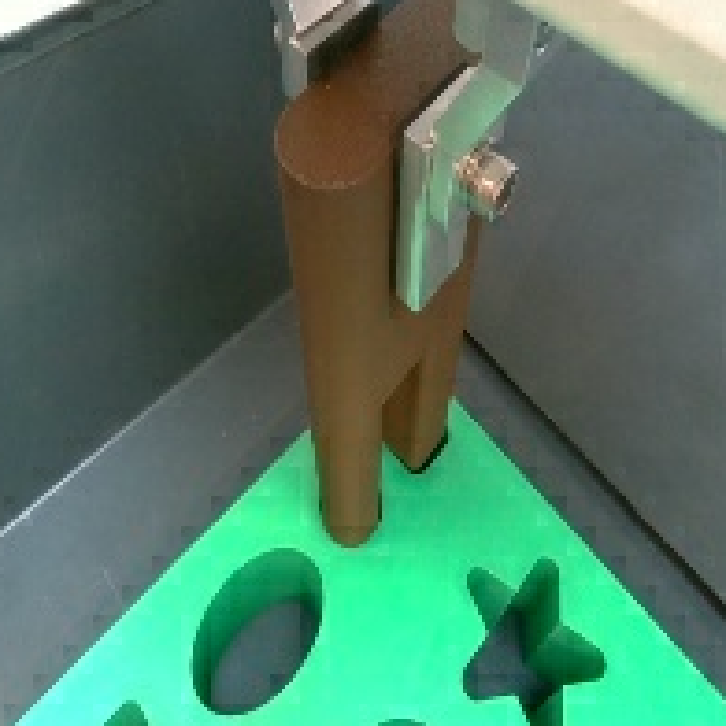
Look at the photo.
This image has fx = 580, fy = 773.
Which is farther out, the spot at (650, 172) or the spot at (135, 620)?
The spot at (650, 172).

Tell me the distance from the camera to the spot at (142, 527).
28.9 centimetres.

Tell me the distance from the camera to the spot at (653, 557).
30.2 centimetres.

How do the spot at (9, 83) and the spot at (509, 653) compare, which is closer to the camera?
The spot at (9, 83).

